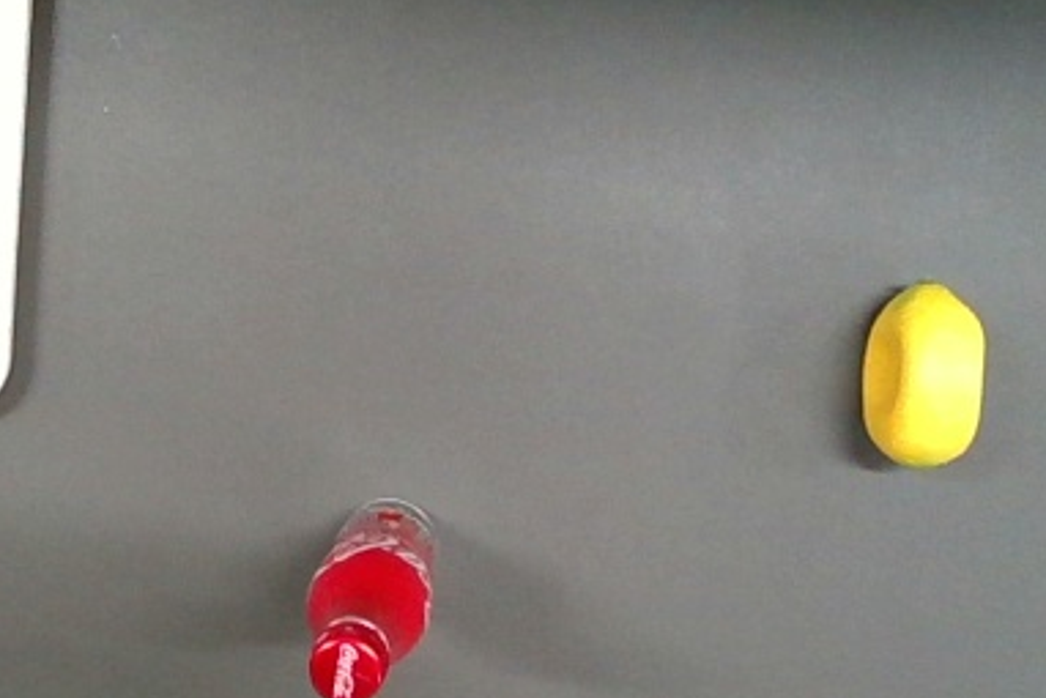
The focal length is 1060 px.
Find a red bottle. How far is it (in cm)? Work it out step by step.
Pixel: (371, 598)
Opposite edges: (307, 598), (428, 605)
Apparent size = sqrt((428 - 307)^2 + (605 - 598)^2) = 121 px
Physical size: about 4.9 cm
Depth = focal length * physical size / apparent size = 1060 * 4.9 / 121 = 42.9 cm
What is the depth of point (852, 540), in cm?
53.9
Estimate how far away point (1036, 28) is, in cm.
49.7
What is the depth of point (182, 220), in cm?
54.5
